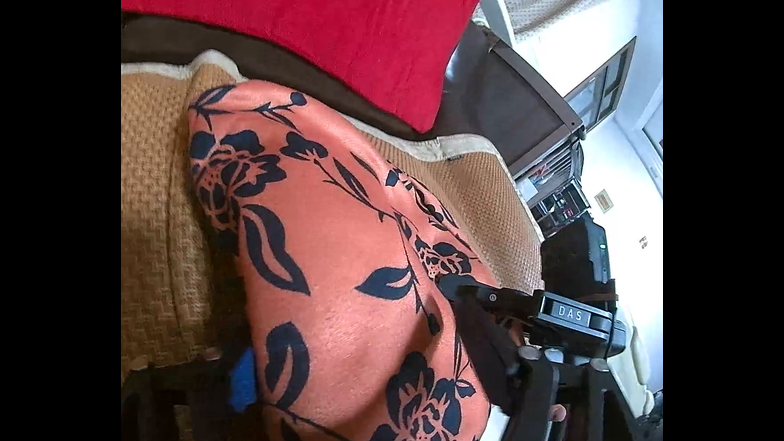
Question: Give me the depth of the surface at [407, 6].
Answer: 40.7 centimeters.

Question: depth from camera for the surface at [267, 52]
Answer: 31.6 centimeters.

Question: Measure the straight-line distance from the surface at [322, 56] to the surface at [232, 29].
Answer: 15.6 centimeters.

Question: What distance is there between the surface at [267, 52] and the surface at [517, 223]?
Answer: 58.7 centimeters.

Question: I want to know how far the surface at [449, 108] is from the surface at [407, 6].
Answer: 34.6 centimeters.

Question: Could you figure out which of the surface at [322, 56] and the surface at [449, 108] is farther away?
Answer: The surface at [449, 108].

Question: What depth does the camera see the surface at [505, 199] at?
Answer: 59.7 centimeters.

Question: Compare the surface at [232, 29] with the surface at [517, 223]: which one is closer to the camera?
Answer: The surface at [232, 29].

